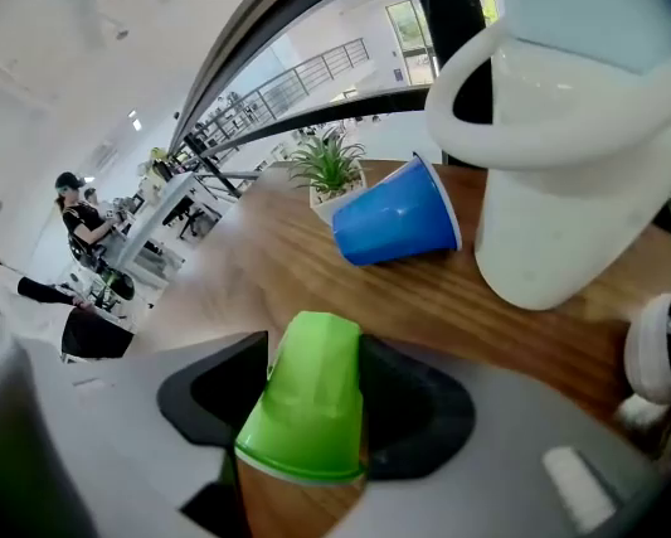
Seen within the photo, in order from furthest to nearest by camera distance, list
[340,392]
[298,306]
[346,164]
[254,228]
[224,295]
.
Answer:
1. [254,228]
2. [224,295]
3. [298,306]
4. [346,164]
5. [340,392]

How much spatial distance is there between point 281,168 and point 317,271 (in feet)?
0.928

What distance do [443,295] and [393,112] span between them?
0.260 m

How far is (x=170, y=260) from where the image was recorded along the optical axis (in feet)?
6.634

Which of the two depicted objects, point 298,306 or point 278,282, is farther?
point 278,282

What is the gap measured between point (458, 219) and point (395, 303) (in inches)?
3.66

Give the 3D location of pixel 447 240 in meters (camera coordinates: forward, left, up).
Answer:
(0.115, -0.073, 0.017)

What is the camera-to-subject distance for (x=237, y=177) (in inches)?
33.45

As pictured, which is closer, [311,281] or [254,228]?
[311,281]

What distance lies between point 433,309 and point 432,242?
4.8 centimetres

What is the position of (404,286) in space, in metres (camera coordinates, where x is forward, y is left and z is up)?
(0.148, -0.054, -0.014)

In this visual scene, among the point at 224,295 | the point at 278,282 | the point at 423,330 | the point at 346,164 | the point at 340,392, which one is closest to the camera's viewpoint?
the point at 340,392

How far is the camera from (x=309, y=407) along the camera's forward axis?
0.265 ft

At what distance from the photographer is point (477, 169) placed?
6.49 inches

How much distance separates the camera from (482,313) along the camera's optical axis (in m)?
0.116

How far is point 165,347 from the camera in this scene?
22.7 centimetres

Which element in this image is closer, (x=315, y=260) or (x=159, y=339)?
(x=315, y=260)

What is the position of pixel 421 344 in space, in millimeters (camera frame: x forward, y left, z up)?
(125, -59, -52)

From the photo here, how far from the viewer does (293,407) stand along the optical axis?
81mm

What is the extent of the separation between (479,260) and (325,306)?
0.127 m

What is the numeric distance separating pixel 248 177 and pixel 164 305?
69.1 cm

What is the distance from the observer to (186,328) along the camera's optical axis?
228 millimetres

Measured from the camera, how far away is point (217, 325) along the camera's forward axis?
0.680 feet
